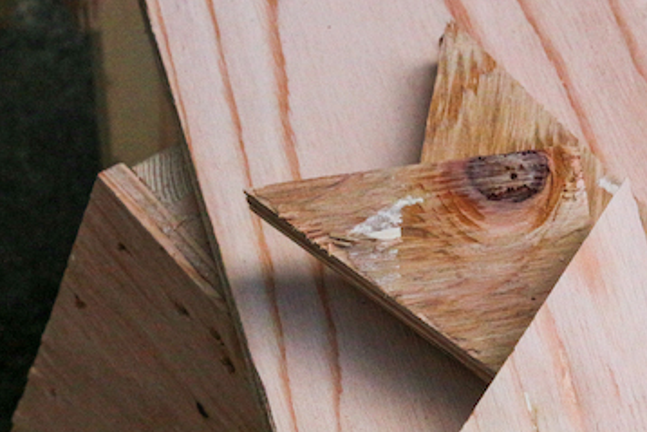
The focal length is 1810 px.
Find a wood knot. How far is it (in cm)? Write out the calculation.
Location: (510, 176)
Edge pixels: (468, 179), (550, 172)
Span in pixels = √((550 − 468)² + (179 − 172)²) = 82 px
True span ≈ 5.0 cm
Depth = focal length × true span ÷ span in pixels = 1810 × 5.0 ÷ 82 = 110.4 cm
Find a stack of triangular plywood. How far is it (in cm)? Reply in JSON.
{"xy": [552, 378], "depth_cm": 103.9}
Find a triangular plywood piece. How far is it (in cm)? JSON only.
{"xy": [568, 429], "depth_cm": 102.9}
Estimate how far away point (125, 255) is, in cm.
128.8
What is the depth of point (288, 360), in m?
1.11
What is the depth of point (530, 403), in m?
1.03
